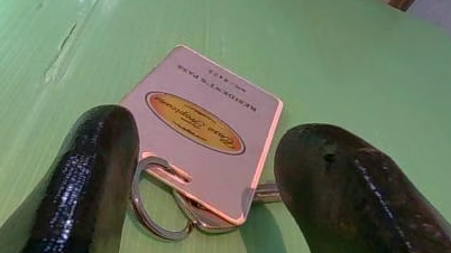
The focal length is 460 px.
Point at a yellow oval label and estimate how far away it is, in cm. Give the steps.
Location: (186, 116)
Edges: (145, 96), (243, 149)
Size in the image = √((243 - 145)² + (149 - 96)²) = 111 px
Physical size ≈ 4.0 cm
Distance = focal length × physical size / size in the image = 460 × 4.0 / 111 = 16.6 cm
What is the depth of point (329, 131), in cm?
9.0
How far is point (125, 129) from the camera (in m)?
0.10
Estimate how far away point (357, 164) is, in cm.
7.5
